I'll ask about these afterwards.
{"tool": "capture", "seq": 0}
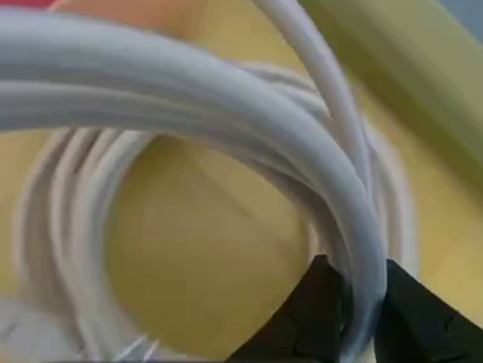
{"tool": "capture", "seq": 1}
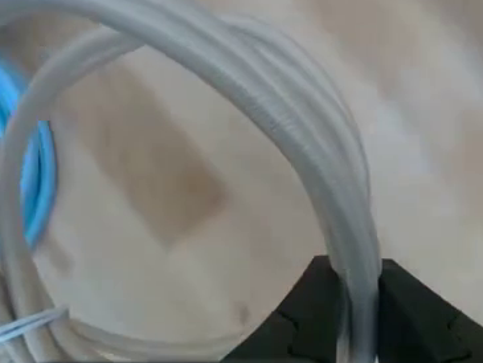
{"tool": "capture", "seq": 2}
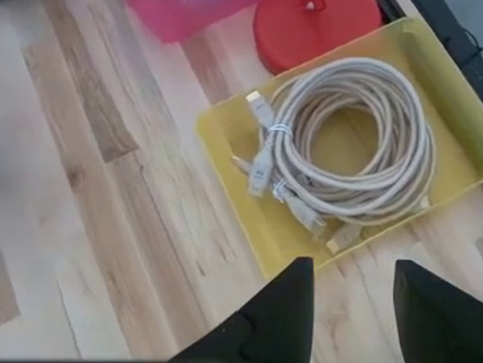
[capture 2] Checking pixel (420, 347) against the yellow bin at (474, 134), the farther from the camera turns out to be the yellow bin at (474, 134).
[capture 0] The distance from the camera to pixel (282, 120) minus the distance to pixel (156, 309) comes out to -12.3 cm.
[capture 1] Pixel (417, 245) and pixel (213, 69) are 15.9 cm apart.
